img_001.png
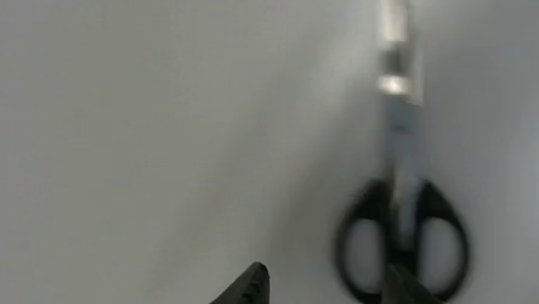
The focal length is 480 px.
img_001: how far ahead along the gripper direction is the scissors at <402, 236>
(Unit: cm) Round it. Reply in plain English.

That'd be 6 centimeters.

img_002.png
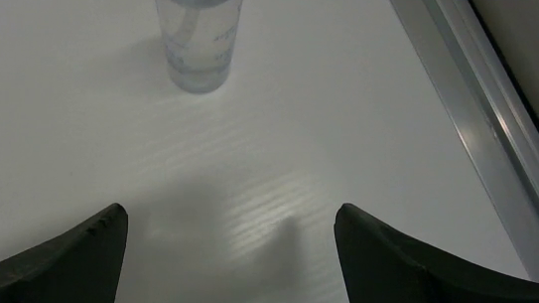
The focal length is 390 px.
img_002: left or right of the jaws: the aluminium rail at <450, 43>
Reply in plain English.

Looks like right.

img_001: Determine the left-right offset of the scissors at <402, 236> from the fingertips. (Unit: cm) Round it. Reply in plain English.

Close to 4 centimeters to the right.

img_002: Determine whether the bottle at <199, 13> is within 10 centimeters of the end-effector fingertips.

yes

